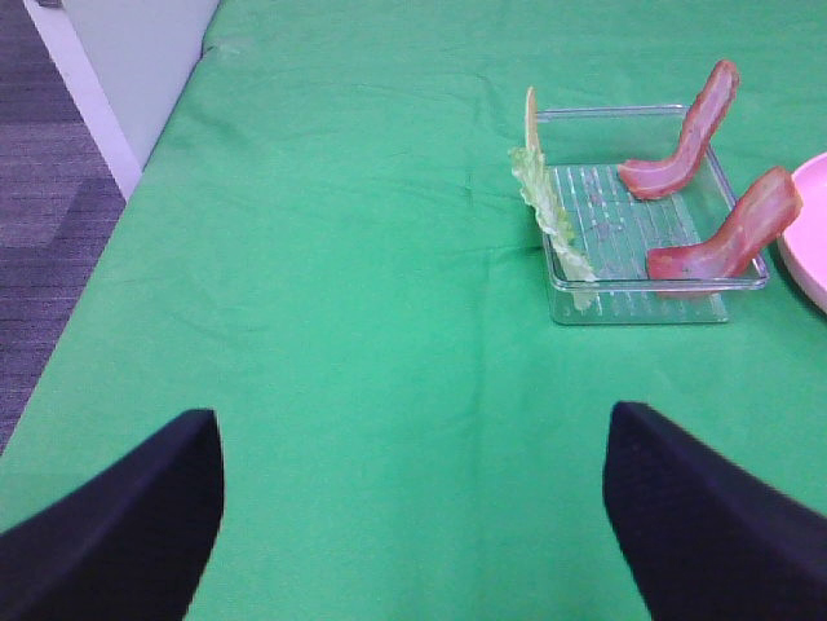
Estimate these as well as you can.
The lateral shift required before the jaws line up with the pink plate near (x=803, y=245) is 28.3 cm right.
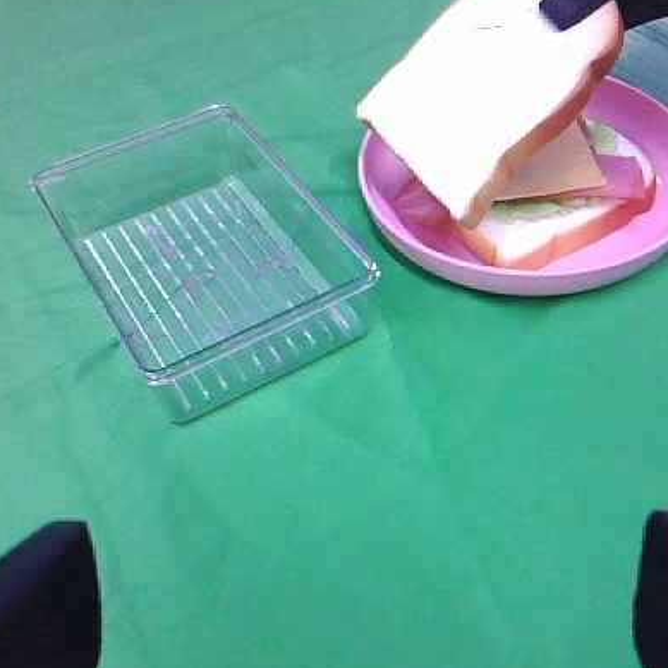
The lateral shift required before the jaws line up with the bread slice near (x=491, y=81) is 7.0 cm right.
